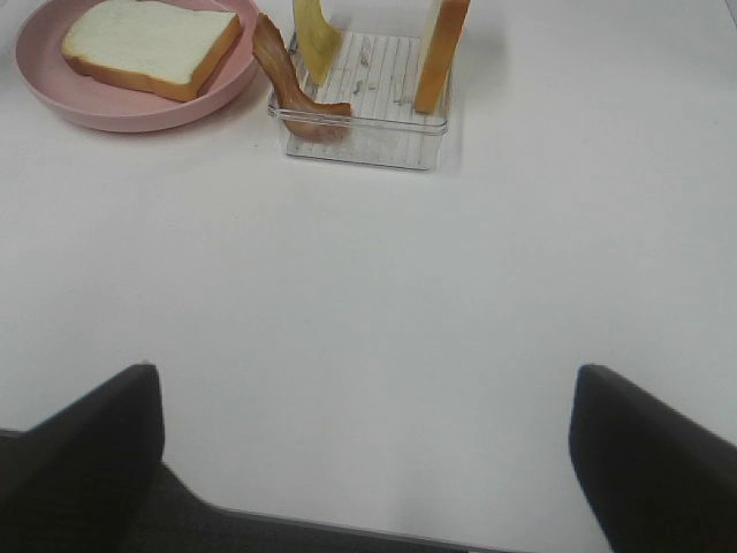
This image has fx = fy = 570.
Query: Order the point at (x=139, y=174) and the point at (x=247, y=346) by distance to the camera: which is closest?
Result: the point at (x=247, y=346)
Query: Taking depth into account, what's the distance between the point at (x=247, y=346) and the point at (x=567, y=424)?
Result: 19.3cm
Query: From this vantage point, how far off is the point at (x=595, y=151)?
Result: 45.8cm
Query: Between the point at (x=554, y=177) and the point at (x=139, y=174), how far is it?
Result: 31.2cm
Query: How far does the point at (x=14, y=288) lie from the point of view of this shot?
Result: 37.2cm
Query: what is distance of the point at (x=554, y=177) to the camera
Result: 44.1cm
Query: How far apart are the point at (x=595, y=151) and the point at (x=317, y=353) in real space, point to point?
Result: 27.6cm
